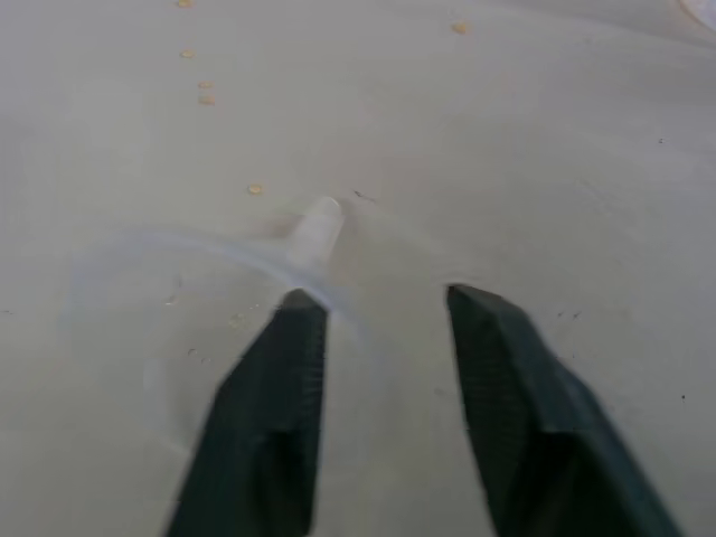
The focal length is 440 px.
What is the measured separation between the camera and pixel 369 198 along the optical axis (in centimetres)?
15.1

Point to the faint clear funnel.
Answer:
(201,301)

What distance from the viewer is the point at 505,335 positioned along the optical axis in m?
0.071

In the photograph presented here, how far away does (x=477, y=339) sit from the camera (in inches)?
3.22

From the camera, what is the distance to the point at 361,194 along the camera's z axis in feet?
0.497

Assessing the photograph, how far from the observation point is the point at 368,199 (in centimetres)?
15.0

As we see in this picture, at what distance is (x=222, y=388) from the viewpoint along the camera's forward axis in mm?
68

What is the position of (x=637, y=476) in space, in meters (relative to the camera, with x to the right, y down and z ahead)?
(0.038, 0.028, 0.059)

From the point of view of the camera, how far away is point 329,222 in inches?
5.70

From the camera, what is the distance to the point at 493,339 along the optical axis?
74 millimetres
